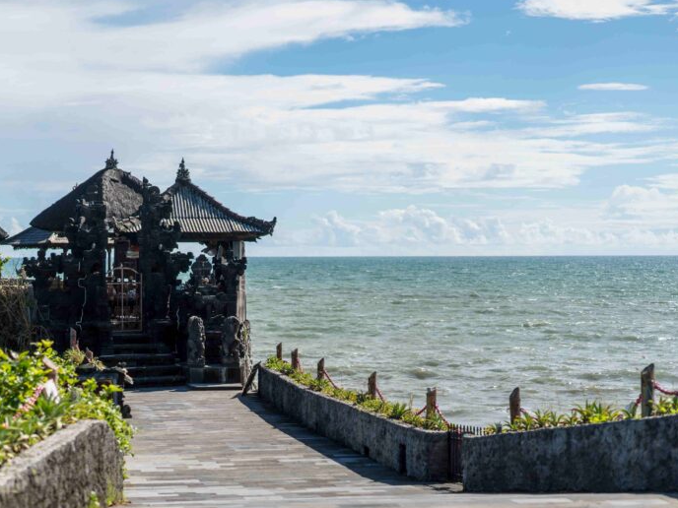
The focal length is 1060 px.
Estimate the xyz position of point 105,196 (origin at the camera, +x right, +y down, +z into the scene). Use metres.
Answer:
(-7.06, -1.74, 31.81)

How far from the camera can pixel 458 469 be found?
50.9ft

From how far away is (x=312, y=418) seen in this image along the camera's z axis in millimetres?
20938

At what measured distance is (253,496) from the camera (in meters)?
12.2

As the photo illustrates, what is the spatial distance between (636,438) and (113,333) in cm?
1846

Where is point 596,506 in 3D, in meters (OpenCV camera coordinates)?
(2.29, 2.25, 9.67)

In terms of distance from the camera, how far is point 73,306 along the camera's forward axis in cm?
2790

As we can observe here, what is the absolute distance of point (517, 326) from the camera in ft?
235

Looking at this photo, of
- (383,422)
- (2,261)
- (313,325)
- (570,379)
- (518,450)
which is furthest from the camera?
(313,325)

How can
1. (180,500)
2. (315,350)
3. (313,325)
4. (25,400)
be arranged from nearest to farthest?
(25,400)
(180,500)
(315,350)
(313,325)

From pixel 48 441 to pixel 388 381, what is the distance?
117 feet

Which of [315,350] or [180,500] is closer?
[180,500]

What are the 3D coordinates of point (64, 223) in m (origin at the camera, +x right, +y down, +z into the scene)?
(-8.42, -0.92, 32.17)

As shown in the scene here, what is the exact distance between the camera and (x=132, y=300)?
29.5 meters

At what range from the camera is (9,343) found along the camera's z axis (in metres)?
25.5

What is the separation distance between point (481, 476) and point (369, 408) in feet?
12.4

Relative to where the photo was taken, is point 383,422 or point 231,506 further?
point 383,422

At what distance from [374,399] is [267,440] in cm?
215

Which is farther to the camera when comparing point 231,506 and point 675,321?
point 675,321

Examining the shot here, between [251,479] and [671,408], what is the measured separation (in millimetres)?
5798

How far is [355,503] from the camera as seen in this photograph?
10.2 m

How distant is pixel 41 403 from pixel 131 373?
18349 mm

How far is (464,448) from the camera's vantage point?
15.3m
